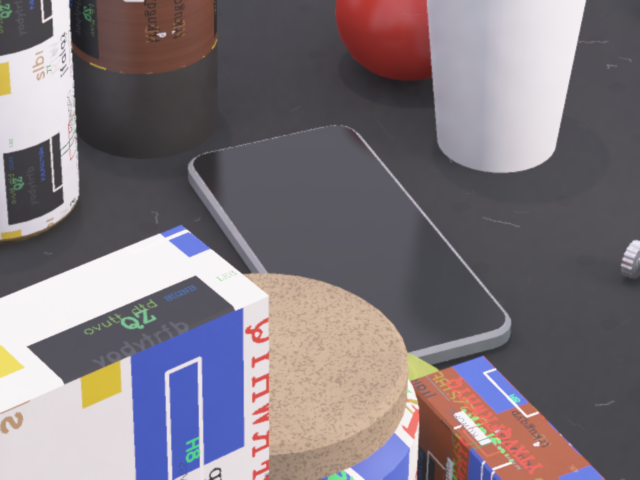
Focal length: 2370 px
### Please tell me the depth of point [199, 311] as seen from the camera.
Around 56.1 cm.

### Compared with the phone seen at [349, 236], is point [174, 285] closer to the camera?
yes

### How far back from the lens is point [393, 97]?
It's 100.5 cm away.

